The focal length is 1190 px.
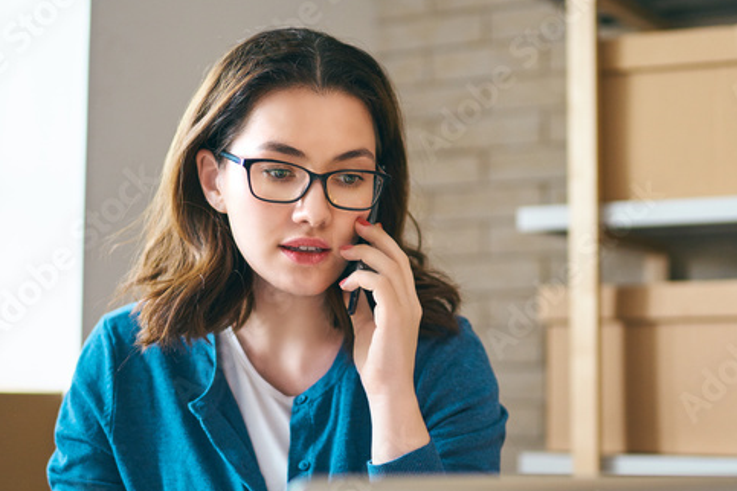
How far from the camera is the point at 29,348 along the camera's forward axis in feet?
7.07

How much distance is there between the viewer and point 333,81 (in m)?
1.44

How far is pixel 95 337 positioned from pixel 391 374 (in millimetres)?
372

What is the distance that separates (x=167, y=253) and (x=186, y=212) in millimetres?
61

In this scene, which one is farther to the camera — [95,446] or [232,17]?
[232,17]

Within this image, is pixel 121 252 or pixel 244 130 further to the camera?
pixel 121 252

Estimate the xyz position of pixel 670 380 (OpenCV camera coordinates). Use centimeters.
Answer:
(54, 24, 211)

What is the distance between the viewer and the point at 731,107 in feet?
6.88

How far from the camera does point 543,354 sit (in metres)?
2.67

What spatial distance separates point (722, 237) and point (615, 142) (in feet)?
1.32

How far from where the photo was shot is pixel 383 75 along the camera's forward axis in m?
1.53

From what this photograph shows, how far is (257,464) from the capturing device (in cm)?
135

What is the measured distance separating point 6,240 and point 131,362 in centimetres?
90

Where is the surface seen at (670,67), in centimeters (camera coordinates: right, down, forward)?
(54, -32, 215)

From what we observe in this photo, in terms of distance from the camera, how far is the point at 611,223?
2174 millimetres

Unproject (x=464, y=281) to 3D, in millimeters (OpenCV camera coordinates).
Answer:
(223, 84, 2766)

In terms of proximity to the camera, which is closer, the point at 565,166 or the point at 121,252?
the point at 121,252

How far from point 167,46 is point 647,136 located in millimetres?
923

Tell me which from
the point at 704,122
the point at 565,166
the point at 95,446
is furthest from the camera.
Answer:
the point at 565,166

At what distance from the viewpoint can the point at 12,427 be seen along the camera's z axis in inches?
71.5

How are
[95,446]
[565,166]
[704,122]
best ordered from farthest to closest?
[565,166] > [704,122] > [95,446]

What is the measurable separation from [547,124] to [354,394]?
1483mm

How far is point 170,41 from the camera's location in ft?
7.64
